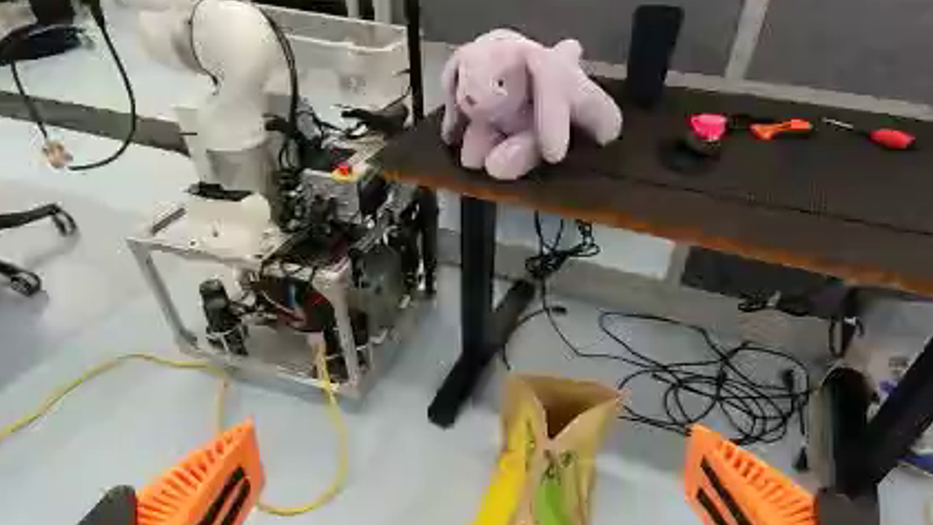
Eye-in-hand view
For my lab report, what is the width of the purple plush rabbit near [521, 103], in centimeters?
23.3 cm

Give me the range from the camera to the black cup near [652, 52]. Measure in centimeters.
98.5 cm

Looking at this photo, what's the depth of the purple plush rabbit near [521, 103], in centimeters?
75.2 cm

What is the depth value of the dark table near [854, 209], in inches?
29.1 in

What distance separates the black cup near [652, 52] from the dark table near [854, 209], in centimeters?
47.2 cm

